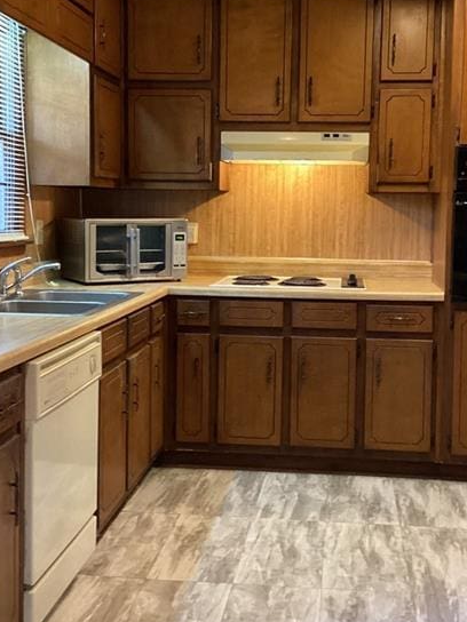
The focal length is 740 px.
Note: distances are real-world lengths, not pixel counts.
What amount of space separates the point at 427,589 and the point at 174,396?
1636 millimetres

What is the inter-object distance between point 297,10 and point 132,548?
106 inches

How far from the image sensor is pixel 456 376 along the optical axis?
3.56m

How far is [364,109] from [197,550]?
229 centimetres

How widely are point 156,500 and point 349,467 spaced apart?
101 centimetres

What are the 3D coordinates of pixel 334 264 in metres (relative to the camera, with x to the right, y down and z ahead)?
(0.58, -0.27, 4.20)

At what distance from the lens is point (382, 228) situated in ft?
13.6

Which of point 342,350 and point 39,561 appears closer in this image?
point 39,561

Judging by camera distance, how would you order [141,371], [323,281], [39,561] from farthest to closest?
[323,281] → [141,371] → [39,561]

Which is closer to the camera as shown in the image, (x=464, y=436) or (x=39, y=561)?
(x=39, y=561)

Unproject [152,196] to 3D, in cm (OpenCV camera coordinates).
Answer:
(-47, -67, 431)

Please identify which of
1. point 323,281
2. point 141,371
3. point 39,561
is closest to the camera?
point 39,561

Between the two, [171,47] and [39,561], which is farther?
[171,47]

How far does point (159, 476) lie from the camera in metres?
3.72

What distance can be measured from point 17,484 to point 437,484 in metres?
2.22

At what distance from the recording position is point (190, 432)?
3813 millimetres

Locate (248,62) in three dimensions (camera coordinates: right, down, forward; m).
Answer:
(0.08, -1.31, 3.81)

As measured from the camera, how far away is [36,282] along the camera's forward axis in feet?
11.7

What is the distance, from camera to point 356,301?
11.8ft

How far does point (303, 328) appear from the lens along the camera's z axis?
366 cm

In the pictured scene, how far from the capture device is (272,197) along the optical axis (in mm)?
4243

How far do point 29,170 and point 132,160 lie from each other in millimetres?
612

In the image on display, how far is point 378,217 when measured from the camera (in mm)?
4158
